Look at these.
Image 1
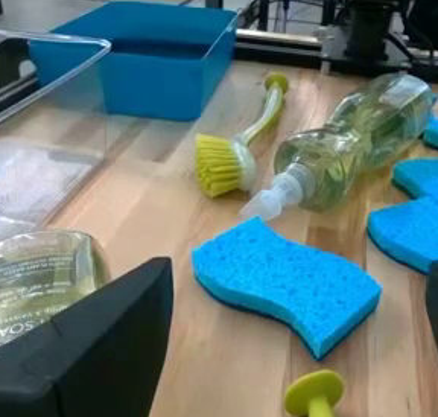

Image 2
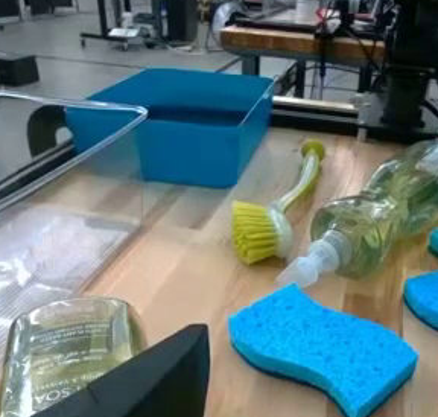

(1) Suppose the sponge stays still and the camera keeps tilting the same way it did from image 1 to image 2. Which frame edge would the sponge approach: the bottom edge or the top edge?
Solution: the bottom edge
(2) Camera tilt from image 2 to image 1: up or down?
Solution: down
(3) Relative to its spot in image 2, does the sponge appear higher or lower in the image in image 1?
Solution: higher
